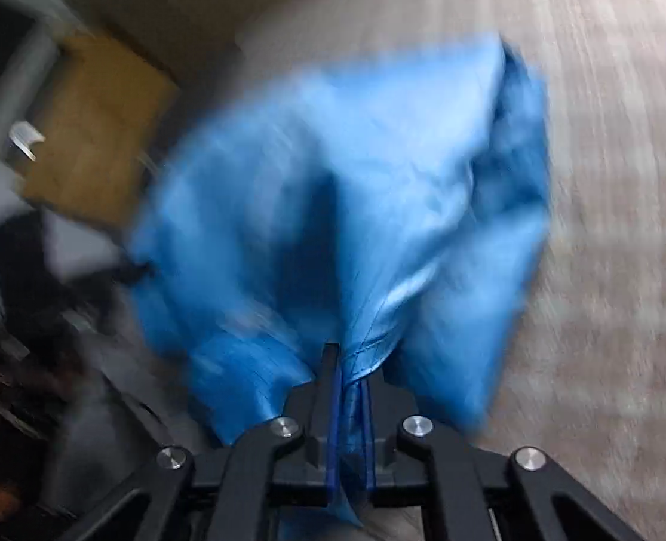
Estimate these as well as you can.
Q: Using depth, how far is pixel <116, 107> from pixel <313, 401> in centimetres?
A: 79 centimetres.
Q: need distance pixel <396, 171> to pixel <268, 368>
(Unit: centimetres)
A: 9 centimetres.
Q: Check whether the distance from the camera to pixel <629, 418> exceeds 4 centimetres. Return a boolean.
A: True
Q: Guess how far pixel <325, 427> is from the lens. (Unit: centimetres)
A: 8 centimetres.
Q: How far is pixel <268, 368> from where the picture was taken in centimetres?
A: 14 centimetres.
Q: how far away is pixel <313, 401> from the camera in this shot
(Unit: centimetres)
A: 9 centimetres.
